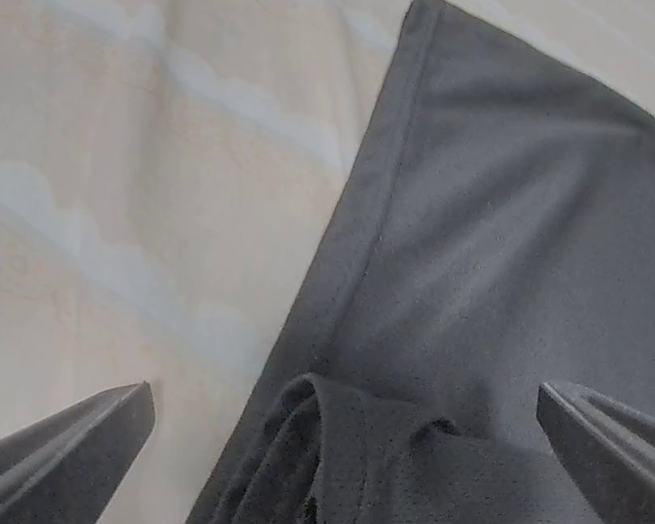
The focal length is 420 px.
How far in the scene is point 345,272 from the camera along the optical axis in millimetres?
131

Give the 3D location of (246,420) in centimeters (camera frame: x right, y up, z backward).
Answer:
(-2.2, -4.4, -11.5)

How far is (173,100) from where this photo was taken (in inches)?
5.43

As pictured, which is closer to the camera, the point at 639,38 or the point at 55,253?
the point at 55,253

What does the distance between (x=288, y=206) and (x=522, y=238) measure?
88 millimetres

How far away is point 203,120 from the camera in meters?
0.139

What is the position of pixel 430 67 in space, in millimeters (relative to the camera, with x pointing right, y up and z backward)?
(45, 84, -167)

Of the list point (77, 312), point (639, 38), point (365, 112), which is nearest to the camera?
point (77, 312)

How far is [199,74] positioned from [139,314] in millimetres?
90

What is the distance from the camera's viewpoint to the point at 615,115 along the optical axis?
0.189 meters

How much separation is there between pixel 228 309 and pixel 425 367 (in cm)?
6.1

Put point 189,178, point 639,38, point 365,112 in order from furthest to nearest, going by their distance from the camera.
point 639,38 → point 365,112 → point 189,178

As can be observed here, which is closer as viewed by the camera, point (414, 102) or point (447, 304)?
point (447, 304)

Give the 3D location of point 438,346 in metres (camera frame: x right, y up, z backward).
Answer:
(0.034, -0.027, -0.130)

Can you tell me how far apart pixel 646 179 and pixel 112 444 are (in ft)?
0.811

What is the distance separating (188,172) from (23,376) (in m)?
0.079

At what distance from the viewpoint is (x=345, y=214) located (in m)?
0.138

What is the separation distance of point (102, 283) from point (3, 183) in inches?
1.92

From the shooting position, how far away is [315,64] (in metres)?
0.160

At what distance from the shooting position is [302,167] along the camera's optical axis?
144mm

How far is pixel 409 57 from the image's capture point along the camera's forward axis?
168 mm

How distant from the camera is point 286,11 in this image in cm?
16.5

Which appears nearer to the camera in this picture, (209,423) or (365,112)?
(209,423)
